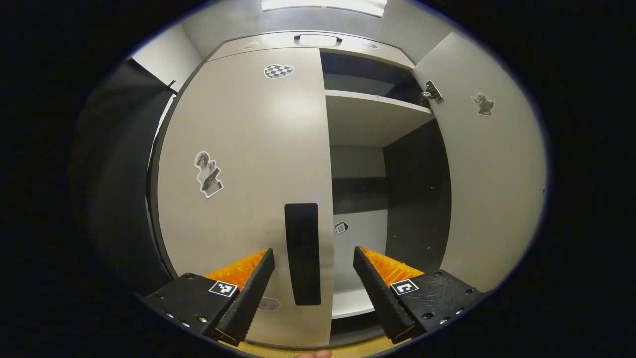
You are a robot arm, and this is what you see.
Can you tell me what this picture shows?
A fisheye view of a pale cabinet with one door open onto mostly empty shelves, with a two-fingered black and orange gripper reaching in from the bottom.
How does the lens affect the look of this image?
Strong fisheye distortion with dark edges
Camera distance of the dark side wall at pixel (x=417, y=199) in centimetres?
33.5 centimeters.
